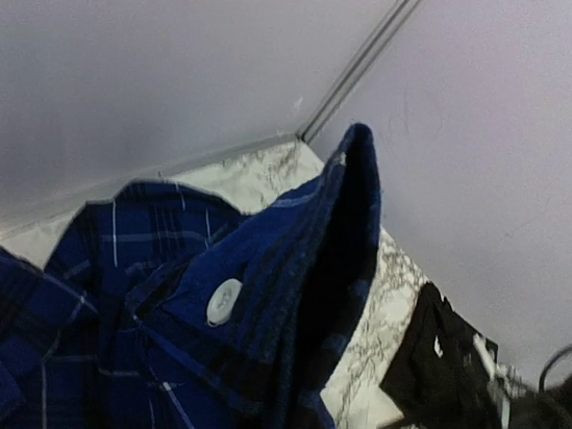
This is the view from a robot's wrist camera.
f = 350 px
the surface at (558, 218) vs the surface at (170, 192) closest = surface at (170, 192)
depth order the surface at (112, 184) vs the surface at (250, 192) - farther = surface at (250, 192)
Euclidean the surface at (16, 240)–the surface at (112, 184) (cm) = 15.2
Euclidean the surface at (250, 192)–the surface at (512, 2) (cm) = 57.4
